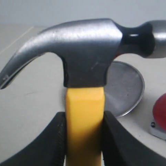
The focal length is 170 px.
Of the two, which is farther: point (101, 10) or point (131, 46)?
point (101, 10)

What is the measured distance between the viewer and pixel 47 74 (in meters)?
0.56

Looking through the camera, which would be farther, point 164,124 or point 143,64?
point 143,64

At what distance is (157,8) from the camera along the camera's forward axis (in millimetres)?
477

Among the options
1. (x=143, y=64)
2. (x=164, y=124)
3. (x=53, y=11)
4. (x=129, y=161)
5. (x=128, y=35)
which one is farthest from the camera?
(x=53, y=11)

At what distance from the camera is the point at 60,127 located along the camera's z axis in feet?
0.31

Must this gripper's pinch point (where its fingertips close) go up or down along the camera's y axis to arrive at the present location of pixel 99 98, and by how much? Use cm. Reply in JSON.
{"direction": "up", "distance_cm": 2.0}

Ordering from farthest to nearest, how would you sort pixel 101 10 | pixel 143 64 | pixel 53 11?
pixel 53 11 → pixel 101 10 → pixel 143 64

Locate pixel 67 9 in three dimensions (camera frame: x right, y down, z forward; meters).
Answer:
(-0.057, -0.277, 0.638)

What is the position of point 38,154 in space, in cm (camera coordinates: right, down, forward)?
(-1.7, 2.8, 6.9)

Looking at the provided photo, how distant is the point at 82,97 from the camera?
0.10 meters

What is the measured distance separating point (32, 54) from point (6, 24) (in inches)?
42.14

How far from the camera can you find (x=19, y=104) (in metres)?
0.50

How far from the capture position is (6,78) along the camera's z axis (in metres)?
0.09

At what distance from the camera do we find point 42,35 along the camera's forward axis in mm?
88

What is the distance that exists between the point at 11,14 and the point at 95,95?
2.955ft

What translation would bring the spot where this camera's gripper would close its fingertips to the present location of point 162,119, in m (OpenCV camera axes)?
(0.134, 0.033, 0.174)

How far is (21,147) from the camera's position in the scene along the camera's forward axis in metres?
0.40

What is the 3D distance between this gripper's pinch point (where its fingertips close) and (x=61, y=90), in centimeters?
37.4

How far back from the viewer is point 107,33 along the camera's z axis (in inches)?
3.53

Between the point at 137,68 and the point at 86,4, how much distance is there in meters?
0.29

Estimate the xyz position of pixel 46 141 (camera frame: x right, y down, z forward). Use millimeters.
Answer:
(-17, 27, 79)

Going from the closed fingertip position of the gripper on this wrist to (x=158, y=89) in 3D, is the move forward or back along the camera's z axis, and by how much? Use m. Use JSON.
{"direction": "forward", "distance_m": 0.283}

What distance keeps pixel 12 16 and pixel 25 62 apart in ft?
2.91

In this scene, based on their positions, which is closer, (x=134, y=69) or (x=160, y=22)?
(x=160, y=22)

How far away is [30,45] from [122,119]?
323 millimetres

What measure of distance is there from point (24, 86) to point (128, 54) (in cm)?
34.7
